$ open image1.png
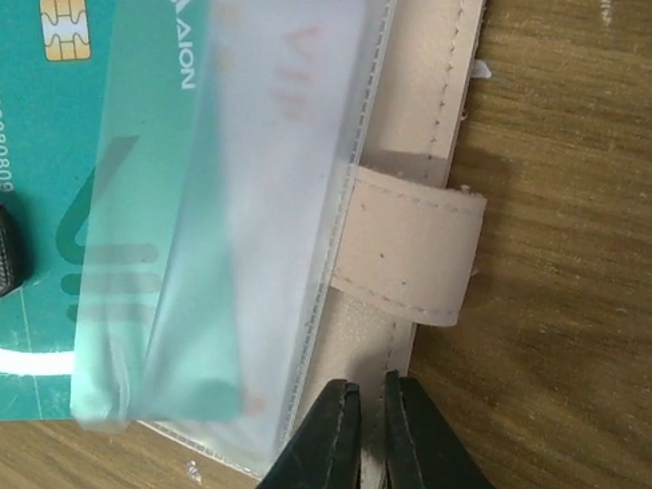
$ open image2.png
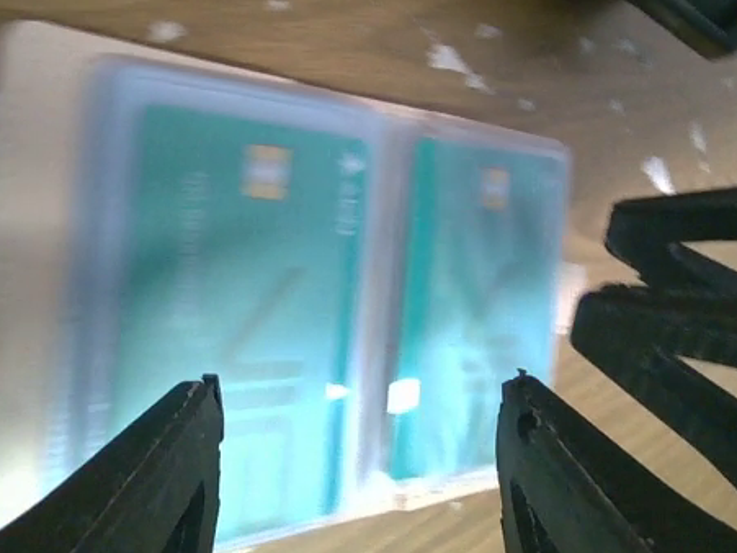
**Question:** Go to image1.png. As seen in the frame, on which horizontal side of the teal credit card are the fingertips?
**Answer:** right

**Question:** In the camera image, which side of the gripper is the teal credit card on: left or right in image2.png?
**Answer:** right

